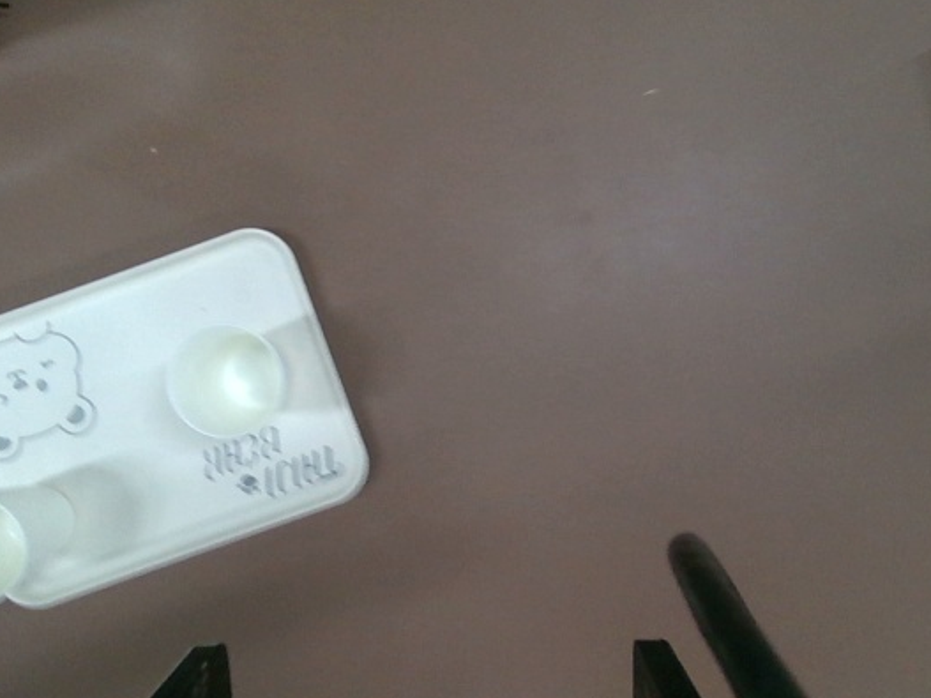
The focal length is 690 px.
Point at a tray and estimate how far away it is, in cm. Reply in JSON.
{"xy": [45, 391], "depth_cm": 52.8}
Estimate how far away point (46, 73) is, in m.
0.508
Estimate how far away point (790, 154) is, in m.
0.530
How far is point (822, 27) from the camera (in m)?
0.523
